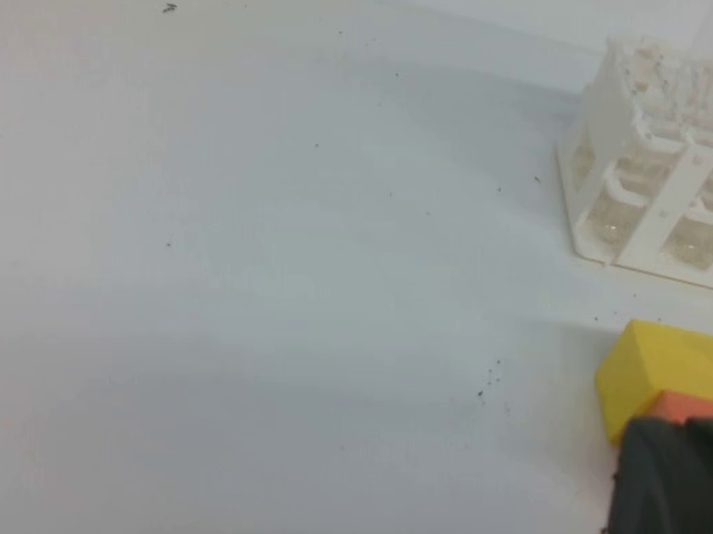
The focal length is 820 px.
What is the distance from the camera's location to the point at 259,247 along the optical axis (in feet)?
1.062

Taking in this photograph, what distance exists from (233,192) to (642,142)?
0.170 metres

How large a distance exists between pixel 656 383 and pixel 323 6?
1.165 feet

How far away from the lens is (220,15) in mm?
488

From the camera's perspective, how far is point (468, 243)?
0.356 metres

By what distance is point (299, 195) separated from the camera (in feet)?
1.174

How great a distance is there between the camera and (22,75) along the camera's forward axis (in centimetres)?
39.2

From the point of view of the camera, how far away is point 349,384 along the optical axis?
0.275m

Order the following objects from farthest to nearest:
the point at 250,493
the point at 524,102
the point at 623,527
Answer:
the point at 524,102, the point at 250,493, the point at 623,527

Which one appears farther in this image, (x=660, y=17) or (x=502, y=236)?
(x=660, y=17)

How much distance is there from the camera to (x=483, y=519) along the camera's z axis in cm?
24.3

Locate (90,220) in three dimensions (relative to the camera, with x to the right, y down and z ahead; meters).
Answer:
(-0.101, -0.018, 0.318)

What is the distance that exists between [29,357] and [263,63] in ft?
0.794

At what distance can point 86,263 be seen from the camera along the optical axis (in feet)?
0.979

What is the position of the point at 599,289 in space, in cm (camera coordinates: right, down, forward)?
(10.3, 1.0, 34.9)

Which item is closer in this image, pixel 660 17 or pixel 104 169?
pixel 104 169

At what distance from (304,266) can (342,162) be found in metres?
0.084

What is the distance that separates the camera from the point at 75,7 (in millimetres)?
460

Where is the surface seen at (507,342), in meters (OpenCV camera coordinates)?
(0.057, 0.028, 0.309)

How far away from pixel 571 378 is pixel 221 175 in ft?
0.554

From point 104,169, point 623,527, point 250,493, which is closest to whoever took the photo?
point 623,527

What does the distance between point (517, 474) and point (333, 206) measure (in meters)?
0.147

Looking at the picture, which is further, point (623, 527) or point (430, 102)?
point (430, 102)
